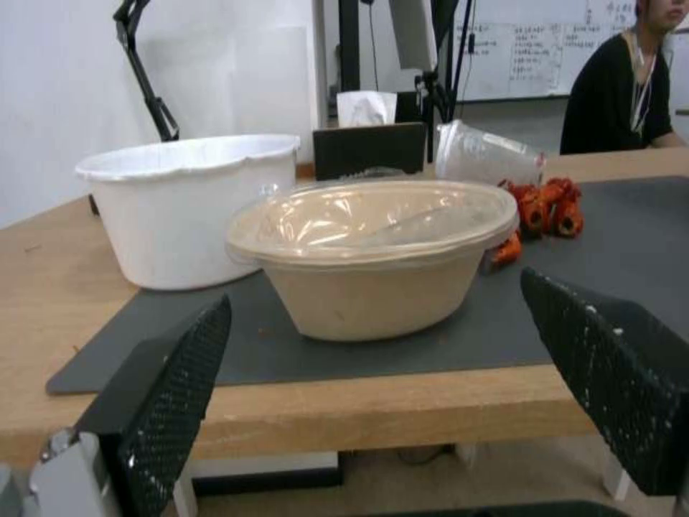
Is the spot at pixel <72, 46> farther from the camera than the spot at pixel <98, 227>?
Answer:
yes
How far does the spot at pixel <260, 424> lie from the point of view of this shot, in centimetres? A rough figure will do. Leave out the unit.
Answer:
20
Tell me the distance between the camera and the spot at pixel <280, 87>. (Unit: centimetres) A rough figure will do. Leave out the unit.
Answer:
73
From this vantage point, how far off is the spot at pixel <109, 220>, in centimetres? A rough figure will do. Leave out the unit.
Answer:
31
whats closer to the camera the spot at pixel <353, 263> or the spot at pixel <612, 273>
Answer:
spot at pixel <353, 263>
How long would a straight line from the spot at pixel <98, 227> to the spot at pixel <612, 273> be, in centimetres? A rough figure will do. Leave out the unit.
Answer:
66
